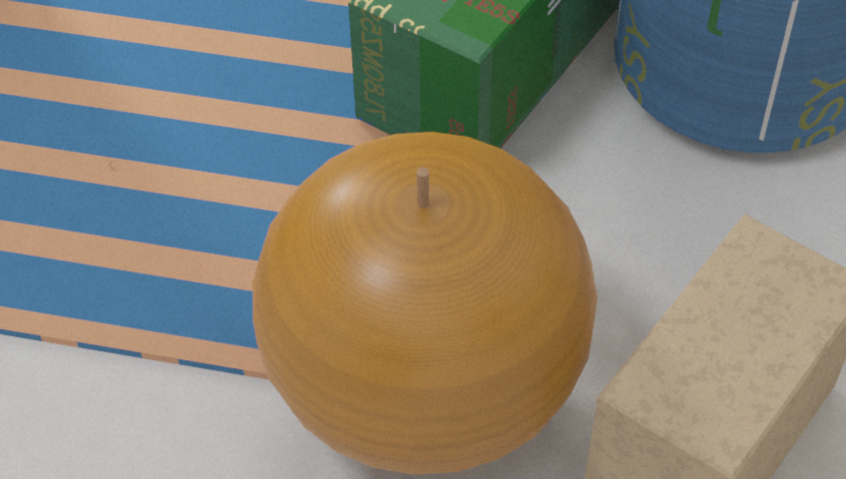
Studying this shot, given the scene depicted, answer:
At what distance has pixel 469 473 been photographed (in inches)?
14.27

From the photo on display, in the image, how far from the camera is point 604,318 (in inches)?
15.30

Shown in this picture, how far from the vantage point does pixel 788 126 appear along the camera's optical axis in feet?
1.33

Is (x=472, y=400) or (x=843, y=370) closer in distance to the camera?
(x=472, y=400)

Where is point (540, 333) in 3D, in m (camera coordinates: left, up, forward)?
(-0.024, -0.019, 0.317)

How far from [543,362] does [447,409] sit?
22mm

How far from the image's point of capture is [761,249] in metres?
0.35

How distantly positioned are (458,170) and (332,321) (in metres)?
0.04

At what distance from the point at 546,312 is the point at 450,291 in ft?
0.07

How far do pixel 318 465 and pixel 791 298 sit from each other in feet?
0.38

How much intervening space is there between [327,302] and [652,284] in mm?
112

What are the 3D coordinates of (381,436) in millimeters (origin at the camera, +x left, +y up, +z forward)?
(9, -41, 320)

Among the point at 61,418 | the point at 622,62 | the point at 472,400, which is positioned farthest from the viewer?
the point at 622,62

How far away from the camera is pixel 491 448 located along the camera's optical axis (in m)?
0.33

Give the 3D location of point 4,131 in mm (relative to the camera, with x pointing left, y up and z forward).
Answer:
(115, 30, 425)

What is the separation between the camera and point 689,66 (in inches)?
15.64

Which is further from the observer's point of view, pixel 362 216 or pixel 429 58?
pixel 429 58

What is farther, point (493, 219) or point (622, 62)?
point (622, 62)

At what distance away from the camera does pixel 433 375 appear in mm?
310

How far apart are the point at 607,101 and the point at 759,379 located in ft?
0.42

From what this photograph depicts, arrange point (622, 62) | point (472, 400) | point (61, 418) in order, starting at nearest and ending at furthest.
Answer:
point (472, 400)
point (61, 418)
point (622, 62)

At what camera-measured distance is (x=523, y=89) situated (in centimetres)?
41.2

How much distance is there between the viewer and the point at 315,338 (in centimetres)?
31.6
